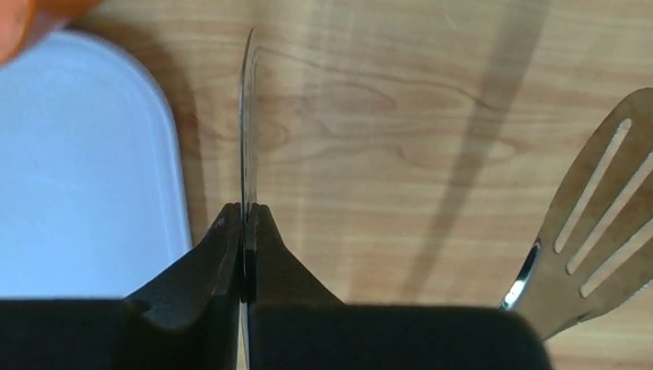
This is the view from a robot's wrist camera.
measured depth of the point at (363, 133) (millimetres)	173
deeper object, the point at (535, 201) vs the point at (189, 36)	point at (535, 201)
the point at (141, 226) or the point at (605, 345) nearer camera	point at (141, 226)
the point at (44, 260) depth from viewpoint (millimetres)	170
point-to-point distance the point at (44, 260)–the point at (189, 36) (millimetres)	99
